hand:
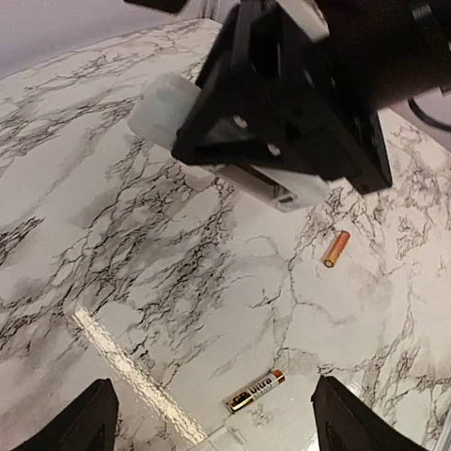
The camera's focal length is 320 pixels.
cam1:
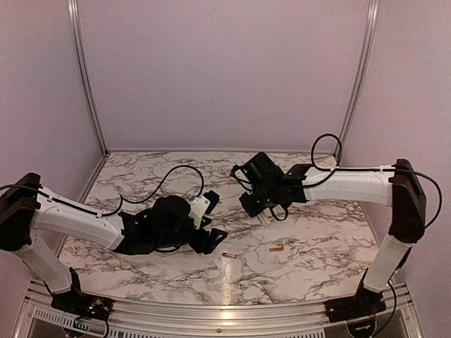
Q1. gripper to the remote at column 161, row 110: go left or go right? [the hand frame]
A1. left

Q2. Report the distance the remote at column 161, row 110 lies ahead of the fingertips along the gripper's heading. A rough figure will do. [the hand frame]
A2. 0.10 meters

